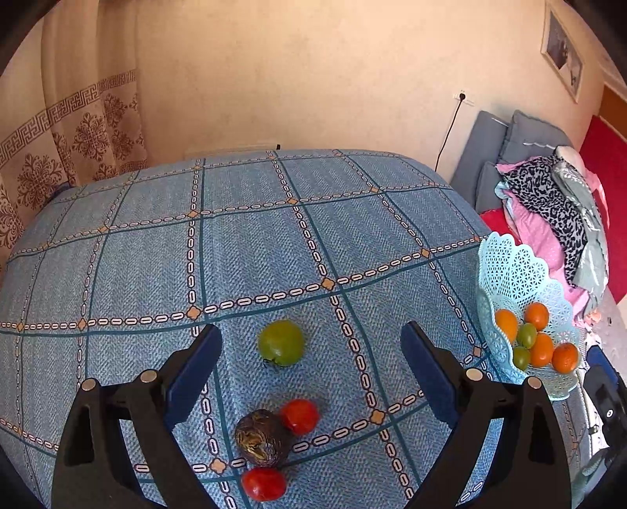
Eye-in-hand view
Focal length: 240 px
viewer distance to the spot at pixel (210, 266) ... 219 mm
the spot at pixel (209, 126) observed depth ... 808 mm
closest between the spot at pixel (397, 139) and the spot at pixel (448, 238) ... the spot at pixel (448, 238)
